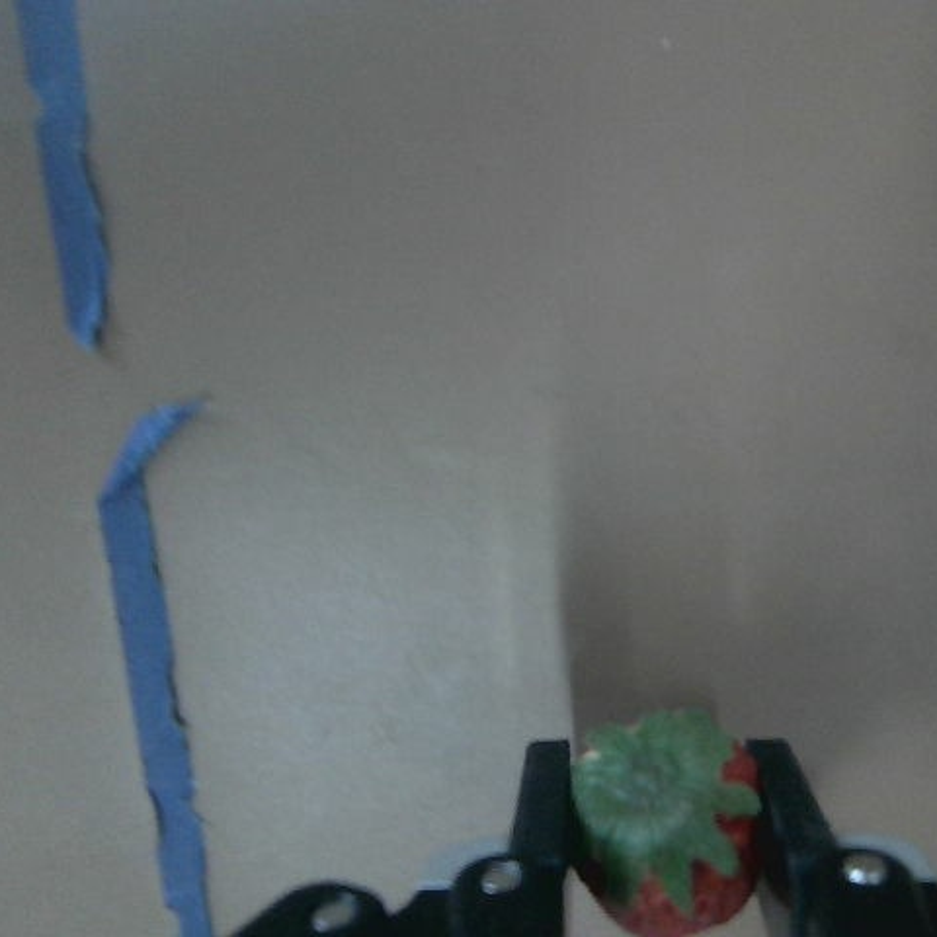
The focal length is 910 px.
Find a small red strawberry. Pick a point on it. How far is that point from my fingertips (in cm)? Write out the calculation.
Where the fingertips would meet: pixel (657, 798), depth ≈ 16.0 cm
Small red strawberry: pixel (666, 789), depth ≈ 13.4 cm
Forward = object depth − fingertip depth = 13.4 − 16.0 = -2.6 cm
Right of the fingertips ≈ -0.1 cm
Down from the fingertips ≈ -1.1 cm
Total distance = √(forward² + right² + down²) = √((-2.6)² + (-0.1)² + (-1.1)²) = 2.8 cm
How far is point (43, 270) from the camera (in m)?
0.153
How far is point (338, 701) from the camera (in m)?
0.164
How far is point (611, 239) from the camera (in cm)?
14.6
